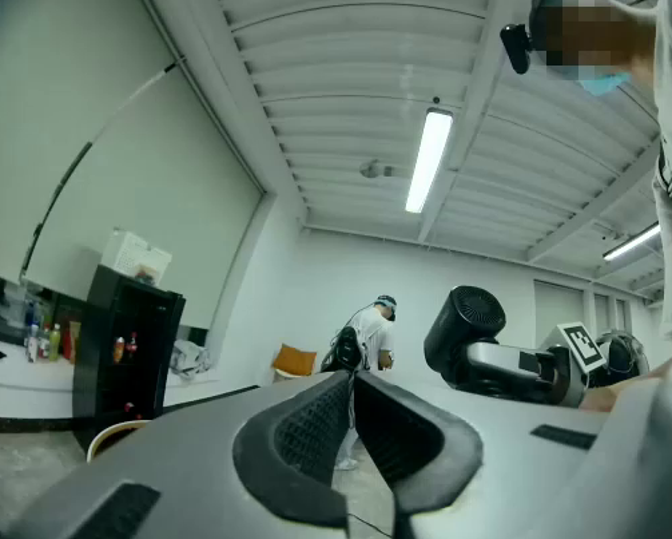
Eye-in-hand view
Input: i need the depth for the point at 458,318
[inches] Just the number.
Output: 8.1
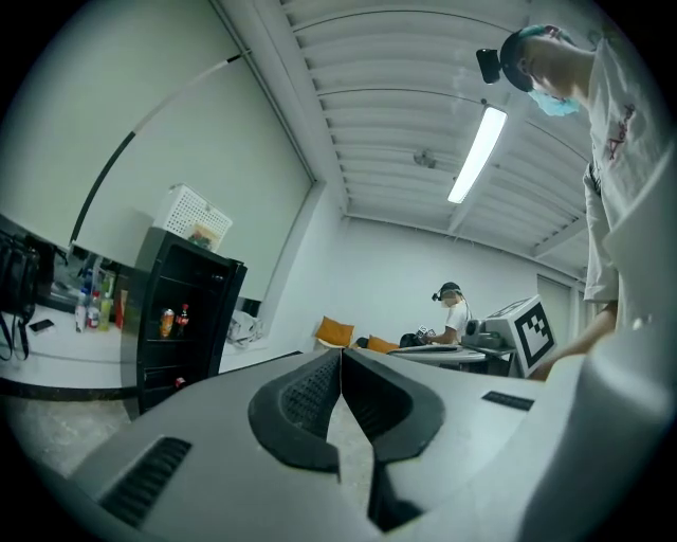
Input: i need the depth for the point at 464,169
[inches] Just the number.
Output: 47.4
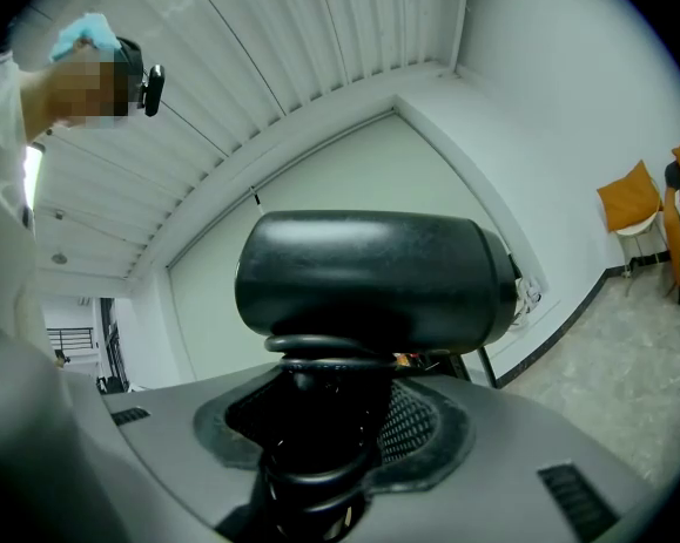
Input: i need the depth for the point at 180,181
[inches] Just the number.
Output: 54.8
